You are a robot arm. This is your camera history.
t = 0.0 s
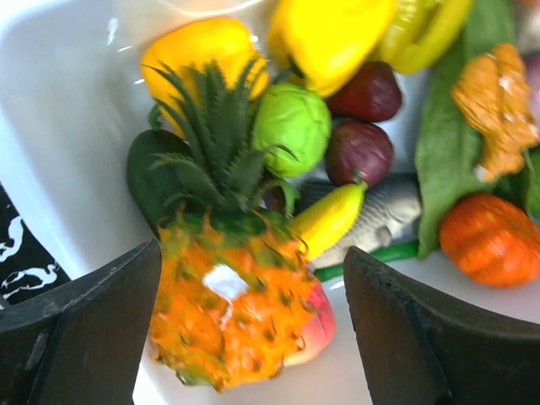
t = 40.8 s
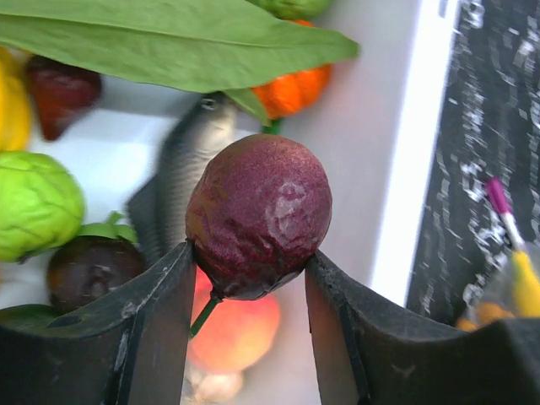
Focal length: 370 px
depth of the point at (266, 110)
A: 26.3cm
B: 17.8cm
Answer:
A: 26.3cm
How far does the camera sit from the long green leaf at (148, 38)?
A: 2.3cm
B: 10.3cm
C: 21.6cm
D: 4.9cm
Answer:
C: 21.6cm
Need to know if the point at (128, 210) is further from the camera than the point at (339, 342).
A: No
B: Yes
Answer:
B: Yes
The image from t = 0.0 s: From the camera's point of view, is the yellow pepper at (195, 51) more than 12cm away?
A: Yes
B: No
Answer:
A: Yes
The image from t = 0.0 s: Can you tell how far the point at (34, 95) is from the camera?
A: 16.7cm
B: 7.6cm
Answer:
A: 16.7cm
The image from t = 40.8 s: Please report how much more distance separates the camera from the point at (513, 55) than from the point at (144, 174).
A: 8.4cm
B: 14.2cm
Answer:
B: 14.2cm
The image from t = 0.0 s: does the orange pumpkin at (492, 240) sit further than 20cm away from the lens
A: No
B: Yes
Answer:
B: Yes
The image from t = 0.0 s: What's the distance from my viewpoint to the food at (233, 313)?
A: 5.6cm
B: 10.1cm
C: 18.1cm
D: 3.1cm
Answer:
C: 18.1cm
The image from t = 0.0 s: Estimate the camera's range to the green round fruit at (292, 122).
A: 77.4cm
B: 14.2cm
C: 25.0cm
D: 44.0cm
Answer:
C: 25.0cm
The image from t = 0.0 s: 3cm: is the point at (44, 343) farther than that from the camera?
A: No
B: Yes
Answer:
B: Yes
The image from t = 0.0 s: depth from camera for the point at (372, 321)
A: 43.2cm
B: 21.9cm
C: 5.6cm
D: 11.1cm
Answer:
D: 11.1cm
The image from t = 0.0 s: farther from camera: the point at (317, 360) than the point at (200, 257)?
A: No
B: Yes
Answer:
B: Yes
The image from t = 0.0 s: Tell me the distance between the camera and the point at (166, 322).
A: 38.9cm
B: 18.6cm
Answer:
B: 18.6cm
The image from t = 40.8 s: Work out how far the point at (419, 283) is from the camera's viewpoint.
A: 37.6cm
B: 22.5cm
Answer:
A: 37.6cm
